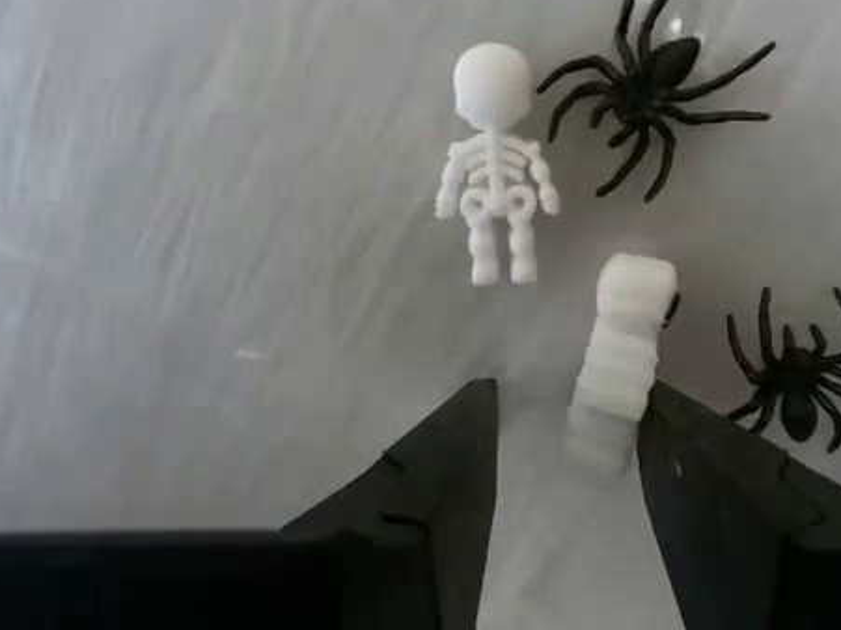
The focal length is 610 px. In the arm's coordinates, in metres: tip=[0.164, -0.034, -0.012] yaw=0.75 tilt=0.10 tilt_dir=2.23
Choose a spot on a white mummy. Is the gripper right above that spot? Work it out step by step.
White mummy: at (625, 355)
Going straight down, the gripper lands at: (568, 406)
Error right in the picture ≈ 0.008 m
Error up in the picture ≈ 0.014 m
Picture right, in the arm's axes = (cos(yaw), sin(yaw)) = (cos(0.75), sin(0.75)) = (0.732, 0.682)
Picture up, in the arm's axes = (-sin(yaw), cos(yaw)) = (-0.682, 0.732)
Move = error right × picture right + error up × picture up = 0.008 × (0.732, 0.682) + 0.014 × (-0.682, 0.732) = (-0.004, 0.016) m
Target = tip + move = (0.164, -0.034) + (-0.004, 0.016) = (0.160, -0.018) m
Length of the move = √((-0.004)² + 0.016²) = 0.016 m
Lined up (within 0.02 m)? 0.016 < 0.02, so yes
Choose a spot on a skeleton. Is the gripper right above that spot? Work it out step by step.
Skeleton: at (496, 161)
Going straight down, the gripper lands at: (568, 406)
Error right in the picture ≈ -0.012 m
Error up in the picture ≈ 0.044 m
Picture right, in the arm's axes = (cos(yaw), sin(yaw)) = (cos(0.75), sin(0.75)) = (0.732, 0.682)
Picture up, in the arm's axes = (-sin(yaw), cos(yaw)) = (-0.682, 0.732)
Move = error right × picture right + error up × picture up = -0.012 × (0.732, 0.682) + 0.044 × (-0.682, 0.732) = (-0.039, 0.024) m
Target = tip + move = (0.164, -0.034) + (-0.039, 0.024) = (0.125, -0.010) m
Length of the move = √((-0.039)² + 0.024²) = 0.046 m
Lined up (within 0.02 m)? 0.046 ≥ 0.02, so no
